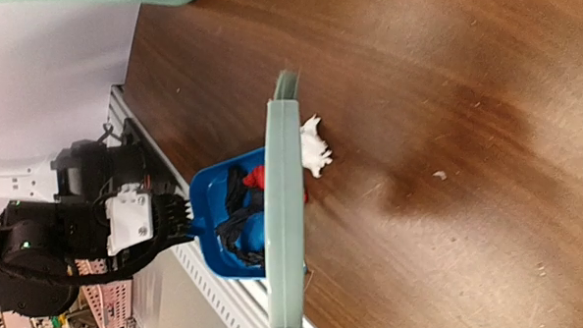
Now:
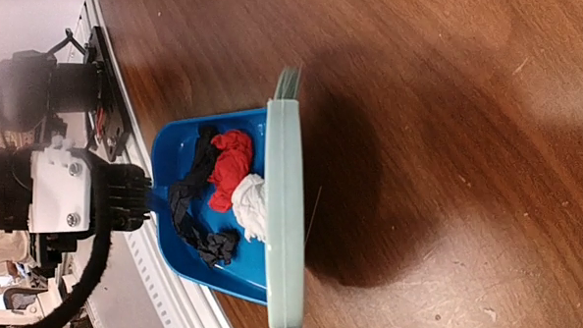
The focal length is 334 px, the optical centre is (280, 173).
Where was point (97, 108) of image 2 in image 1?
[144, 176]
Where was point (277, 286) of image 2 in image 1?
moved
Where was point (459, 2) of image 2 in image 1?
[350, 9]
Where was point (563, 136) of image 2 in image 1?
[431, 49]
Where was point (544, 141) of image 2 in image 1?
[421, 58]
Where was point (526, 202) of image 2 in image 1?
[428, 96]
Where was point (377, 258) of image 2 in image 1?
[363, 178]
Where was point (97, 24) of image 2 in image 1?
[126, 116]
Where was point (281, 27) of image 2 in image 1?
[263, 67]
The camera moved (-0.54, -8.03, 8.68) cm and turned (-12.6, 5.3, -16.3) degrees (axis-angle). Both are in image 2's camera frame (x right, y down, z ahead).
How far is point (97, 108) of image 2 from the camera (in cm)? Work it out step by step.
Same point in image 1: (144, 176)
Lens distortion: too large to triangulate
Estimated depth: about 37.0 cm
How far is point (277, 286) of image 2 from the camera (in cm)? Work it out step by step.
Same point in image 1: it moved, so can't triangulate
Estimated depth: about 8.3 cm
